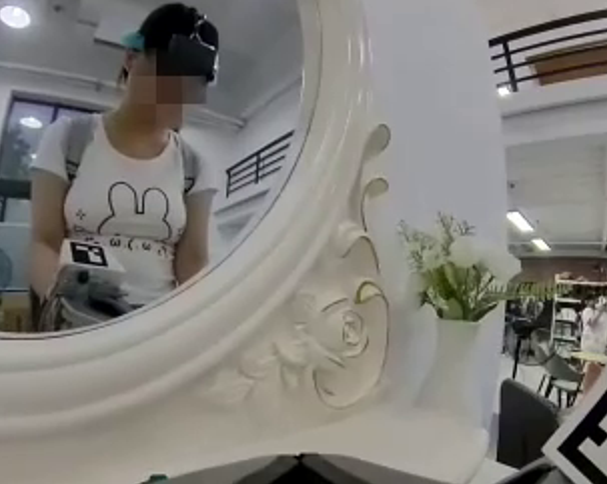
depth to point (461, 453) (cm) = 21
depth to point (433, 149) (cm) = 51
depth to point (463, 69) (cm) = 70
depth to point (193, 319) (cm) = 18
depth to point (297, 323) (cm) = 25
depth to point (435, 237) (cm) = 34
